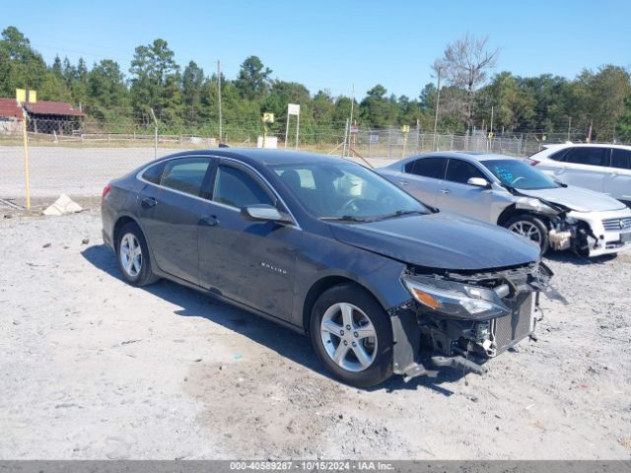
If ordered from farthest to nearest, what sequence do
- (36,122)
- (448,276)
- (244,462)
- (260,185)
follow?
(36,122) → (260,185) → (448,276) → (244,462)

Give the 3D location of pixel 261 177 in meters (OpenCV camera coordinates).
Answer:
(-0.46, -0.50, 4.96)

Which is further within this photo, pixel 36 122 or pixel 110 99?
pixel 110 99

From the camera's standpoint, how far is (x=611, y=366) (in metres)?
4.75

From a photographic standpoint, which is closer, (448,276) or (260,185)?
(448,276)

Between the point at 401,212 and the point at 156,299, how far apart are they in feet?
8.94

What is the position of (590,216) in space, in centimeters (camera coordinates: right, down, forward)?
(390, -29, 823)

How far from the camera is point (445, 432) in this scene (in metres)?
3.65

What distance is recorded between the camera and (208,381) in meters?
4.21

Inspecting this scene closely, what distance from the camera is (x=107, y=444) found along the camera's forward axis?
3371 mm

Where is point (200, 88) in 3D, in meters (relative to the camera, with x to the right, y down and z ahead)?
(-14.60, -18.86, 73.56)

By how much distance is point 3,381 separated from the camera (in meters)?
4.10

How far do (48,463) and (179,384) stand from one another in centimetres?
112

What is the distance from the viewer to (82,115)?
55.3 metres

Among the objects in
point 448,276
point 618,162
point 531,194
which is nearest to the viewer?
point 448,276

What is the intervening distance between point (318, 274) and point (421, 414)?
3.98 feet

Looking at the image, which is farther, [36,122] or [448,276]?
[36,122]

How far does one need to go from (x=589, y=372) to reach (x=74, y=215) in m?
8.83

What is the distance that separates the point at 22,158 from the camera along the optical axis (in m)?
24.6

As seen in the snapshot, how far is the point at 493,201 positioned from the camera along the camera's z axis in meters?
8.77

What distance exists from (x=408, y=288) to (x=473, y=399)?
38.3 inches

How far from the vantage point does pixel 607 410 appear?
4.00 metres

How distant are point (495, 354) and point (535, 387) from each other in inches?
19.8
